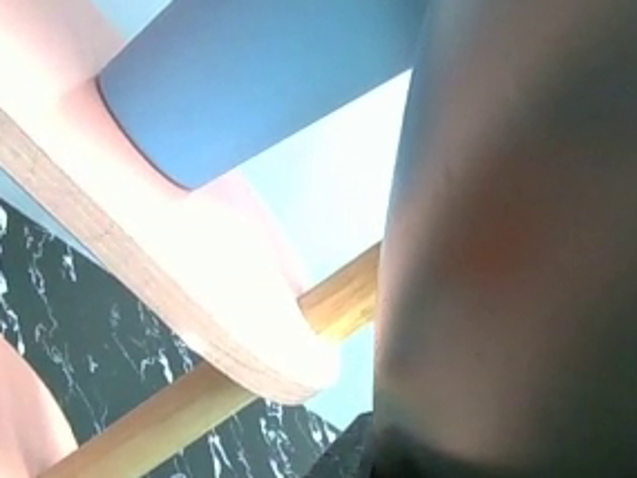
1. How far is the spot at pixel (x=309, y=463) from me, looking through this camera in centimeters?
The camera is 87.0 centimeters from the spot at pixel (x=309, y=463).
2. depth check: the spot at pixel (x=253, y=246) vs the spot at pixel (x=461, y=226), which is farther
The spot at pixel (x=253, y=246), I'd say.
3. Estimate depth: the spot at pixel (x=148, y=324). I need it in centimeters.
Roughly 76.9 centimeters.
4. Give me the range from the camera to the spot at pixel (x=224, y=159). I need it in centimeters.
Maybe 37.7 centimeters.
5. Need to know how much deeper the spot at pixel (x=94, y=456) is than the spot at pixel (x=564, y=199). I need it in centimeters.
37.9 centimeters farther.
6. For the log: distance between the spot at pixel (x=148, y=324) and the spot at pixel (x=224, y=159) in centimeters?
I get 41.9 centimeters.
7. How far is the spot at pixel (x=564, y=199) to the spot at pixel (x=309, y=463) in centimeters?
About 83.3 centimeters.
